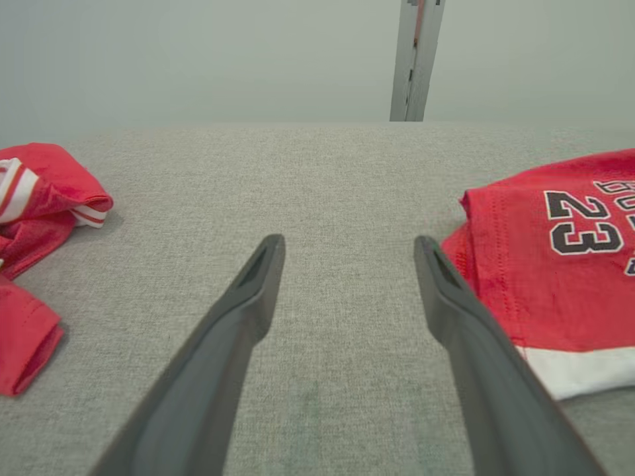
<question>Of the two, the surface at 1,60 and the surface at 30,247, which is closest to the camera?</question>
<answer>the surface at 30,247</answer>
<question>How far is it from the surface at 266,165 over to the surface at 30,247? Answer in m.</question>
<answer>0.178 m</answer>
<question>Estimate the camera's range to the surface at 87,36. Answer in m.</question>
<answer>0.565 m</answer>
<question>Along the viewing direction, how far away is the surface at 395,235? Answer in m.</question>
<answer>0.221 m</answer>
